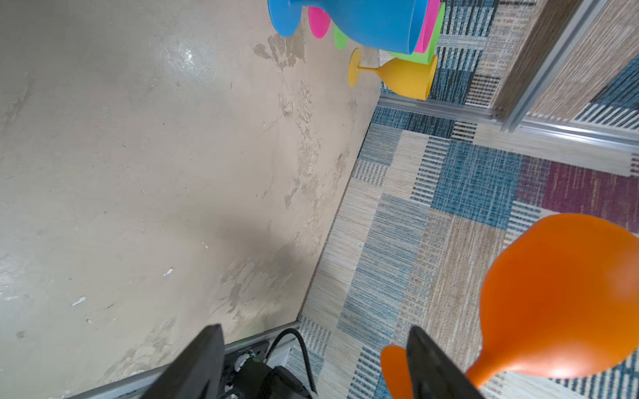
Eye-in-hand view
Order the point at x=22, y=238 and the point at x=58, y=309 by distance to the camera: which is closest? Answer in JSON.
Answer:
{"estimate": "point at x=22, y=238"}
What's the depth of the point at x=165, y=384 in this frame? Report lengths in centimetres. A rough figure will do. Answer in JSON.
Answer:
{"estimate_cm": 6}
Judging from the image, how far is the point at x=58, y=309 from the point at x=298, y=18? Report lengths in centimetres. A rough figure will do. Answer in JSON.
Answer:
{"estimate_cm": 39}
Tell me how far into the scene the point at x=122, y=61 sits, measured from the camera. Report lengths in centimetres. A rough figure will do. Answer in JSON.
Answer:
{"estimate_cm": 19}
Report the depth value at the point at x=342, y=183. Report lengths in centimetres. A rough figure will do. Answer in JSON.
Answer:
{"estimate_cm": 76}
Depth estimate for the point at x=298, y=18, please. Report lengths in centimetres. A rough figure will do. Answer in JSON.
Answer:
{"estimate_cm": 36}
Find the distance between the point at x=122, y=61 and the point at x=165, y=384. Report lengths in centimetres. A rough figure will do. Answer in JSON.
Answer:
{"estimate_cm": 22}
